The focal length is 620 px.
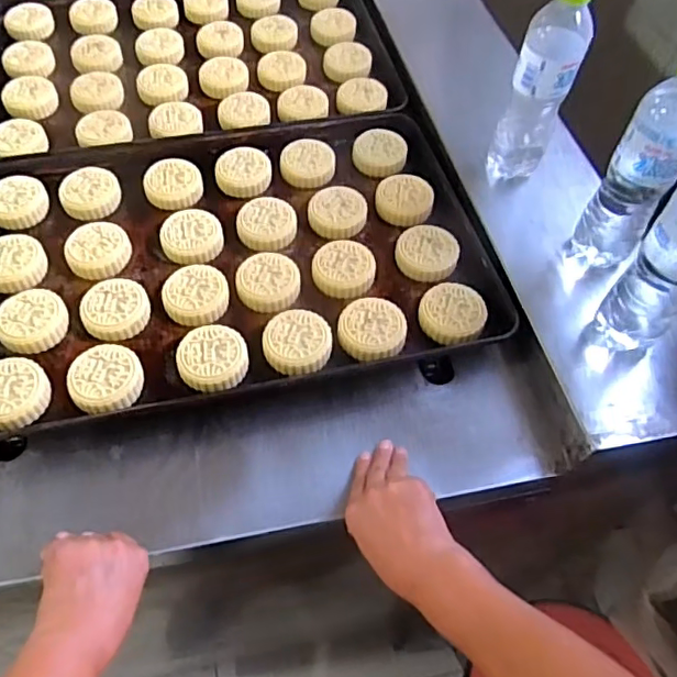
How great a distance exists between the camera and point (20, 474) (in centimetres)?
59.5

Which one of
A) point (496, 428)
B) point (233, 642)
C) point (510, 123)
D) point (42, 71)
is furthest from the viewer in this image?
point (233, 642)

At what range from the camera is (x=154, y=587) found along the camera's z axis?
1267 millimetres

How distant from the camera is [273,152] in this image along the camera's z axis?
82.0 cm

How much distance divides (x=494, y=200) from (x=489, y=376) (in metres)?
0.25

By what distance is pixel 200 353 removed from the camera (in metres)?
0.63

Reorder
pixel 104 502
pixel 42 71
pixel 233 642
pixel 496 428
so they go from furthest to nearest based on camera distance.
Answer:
1. pixel 233 642
2. pixel 42 71
3. pixel 496 428
4. pixel 104 502

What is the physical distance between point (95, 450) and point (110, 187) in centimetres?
34.1

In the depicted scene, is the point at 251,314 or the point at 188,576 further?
the point at 188,576

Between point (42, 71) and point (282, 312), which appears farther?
point (42, 71)

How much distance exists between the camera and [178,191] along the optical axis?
773mm

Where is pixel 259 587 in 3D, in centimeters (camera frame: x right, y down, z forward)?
(-16.9, 53.1, 131.2)

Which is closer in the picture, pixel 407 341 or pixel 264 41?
pixel 407 341

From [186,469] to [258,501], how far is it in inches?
3.16

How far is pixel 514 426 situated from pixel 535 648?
274 millimetres

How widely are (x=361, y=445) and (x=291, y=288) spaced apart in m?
0.19

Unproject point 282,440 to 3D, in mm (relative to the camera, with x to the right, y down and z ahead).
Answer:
(-57, 104, 628)

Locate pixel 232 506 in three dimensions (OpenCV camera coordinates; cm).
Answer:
(-10.1, 16.0, 58.5)

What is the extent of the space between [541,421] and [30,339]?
1.789 feet

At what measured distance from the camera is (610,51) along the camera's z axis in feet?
5.14

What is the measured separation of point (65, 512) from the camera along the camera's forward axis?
0.57 meters

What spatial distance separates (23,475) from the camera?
0.59 metres

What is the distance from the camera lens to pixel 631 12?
58.96 inches
